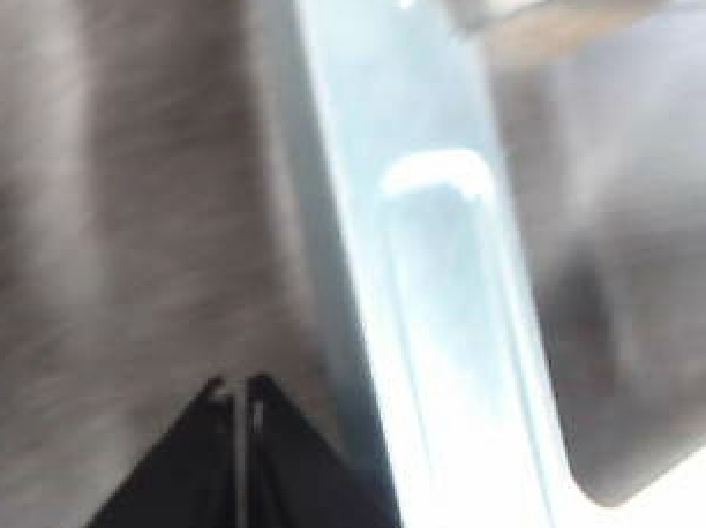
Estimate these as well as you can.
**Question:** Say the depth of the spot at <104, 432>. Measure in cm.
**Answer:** 14.1 centimeters

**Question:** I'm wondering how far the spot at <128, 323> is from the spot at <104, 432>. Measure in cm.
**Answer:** 1.5 centimeters

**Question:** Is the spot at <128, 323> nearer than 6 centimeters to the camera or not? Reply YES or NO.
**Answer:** NO

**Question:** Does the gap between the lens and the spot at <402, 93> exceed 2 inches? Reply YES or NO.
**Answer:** YES

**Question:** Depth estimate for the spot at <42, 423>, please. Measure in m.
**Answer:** 0.134 meters

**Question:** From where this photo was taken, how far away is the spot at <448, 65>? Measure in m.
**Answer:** 0.124 meters

